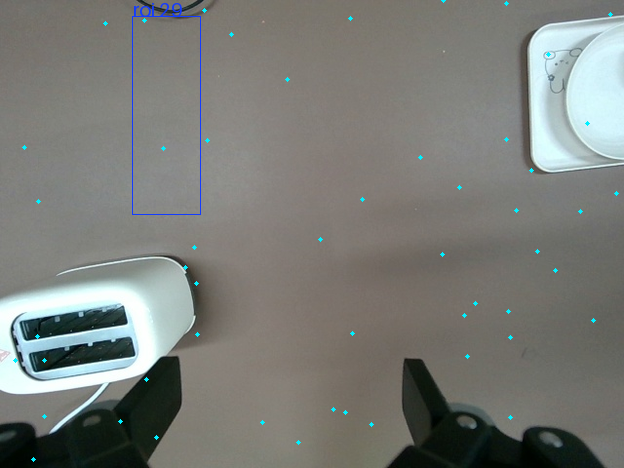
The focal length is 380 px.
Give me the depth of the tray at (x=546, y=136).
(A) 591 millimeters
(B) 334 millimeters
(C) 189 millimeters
(A)
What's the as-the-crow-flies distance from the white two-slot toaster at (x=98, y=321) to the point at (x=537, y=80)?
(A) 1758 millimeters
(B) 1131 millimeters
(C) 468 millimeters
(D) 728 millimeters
(D)
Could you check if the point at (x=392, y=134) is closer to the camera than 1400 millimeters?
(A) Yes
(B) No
(A)
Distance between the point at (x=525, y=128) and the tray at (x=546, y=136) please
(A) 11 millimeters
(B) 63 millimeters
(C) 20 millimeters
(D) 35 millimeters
(D)
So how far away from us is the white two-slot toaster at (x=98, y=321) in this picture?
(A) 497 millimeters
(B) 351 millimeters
(A)
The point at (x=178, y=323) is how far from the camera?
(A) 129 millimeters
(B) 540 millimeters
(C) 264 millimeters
(B)
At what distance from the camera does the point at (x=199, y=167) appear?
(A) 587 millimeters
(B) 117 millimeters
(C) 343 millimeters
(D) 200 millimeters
(A)
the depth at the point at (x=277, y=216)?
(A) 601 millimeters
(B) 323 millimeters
(A)
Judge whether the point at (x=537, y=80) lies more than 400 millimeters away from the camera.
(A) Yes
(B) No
(A)
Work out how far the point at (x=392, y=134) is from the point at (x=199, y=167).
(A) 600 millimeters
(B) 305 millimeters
(B)
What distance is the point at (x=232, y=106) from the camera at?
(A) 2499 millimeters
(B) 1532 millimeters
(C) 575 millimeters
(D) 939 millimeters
(C)
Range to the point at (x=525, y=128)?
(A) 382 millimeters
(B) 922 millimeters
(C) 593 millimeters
(C)
